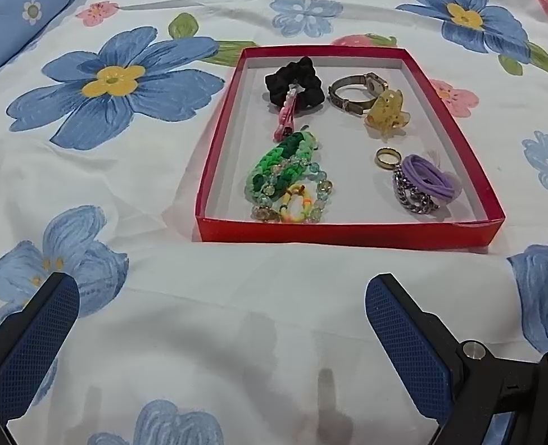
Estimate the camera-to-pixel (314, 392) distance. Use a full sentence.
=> From the lens, pixel (314, 392) is about 0.143 m away.
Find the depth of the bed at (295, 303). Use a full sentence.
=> The depth of the bed at (295, 303) is 0.167 m.
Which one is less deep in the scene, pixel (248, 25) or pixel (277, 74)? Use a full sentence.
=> In the depth comparison of pixel (248, 25) and pixel (277, 74), the closer one is pixel (277, 74).
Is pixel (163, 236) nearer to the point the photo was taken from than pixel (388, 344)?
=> no
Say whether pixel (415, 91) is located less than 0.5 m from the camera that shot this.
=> yes
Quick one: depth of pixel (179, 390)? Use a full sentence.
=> In camera coordinates, pixel (179, 390) has a depth of 0.141 m.
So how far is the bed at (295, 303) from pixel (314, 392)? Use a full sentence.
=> The distance separating the bed at (295, 303) and pixel (314, 392) is roughly 0.045 m.
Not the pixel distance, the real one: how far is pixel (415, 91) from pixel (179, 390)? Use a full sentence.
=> The real-world distance between pixel (415, 91) and pixel (179, 390) is approximately 0.363 m.
